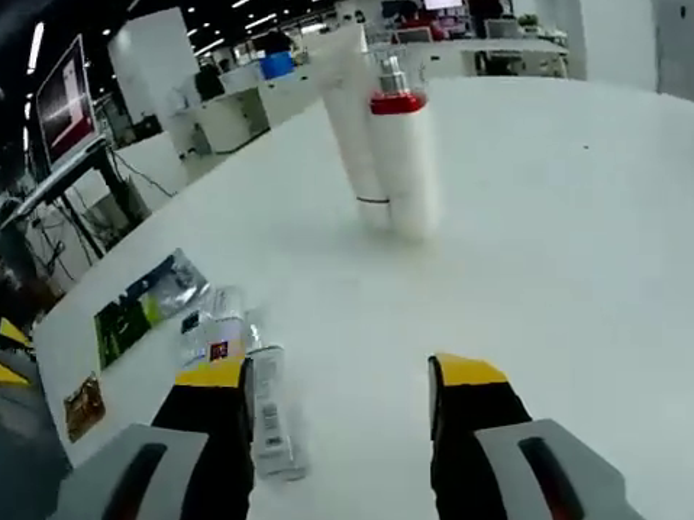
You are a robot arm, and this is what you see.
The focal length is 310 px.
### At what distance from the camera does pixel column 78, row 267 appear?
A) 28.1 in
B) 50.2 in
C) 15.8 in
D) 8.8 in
B

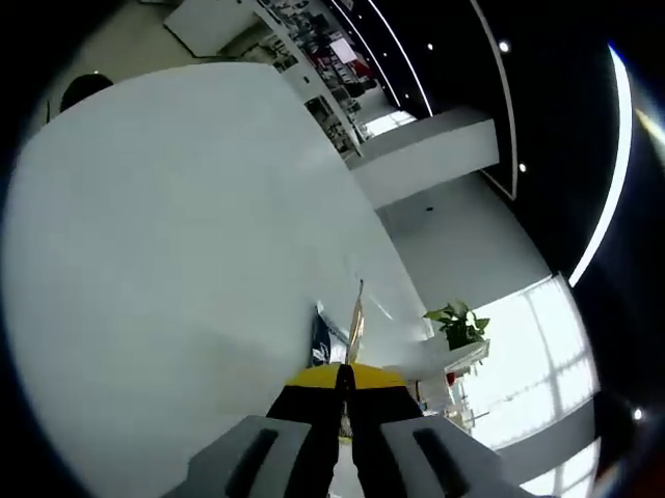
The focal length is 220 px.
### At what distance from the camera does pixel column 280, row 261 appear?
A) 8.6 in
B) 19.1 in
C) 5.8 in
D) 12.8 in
A

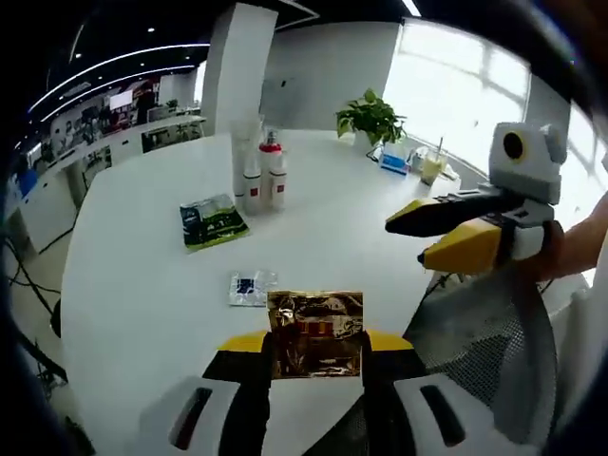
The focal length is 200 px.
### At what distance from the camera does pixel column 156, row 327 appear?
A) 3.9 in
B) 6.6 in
B

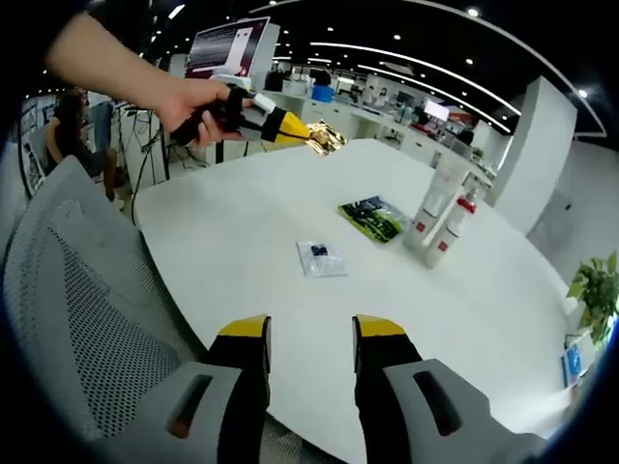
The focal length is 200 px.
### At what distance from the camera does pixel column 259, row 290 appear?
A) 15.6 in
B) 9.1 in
B

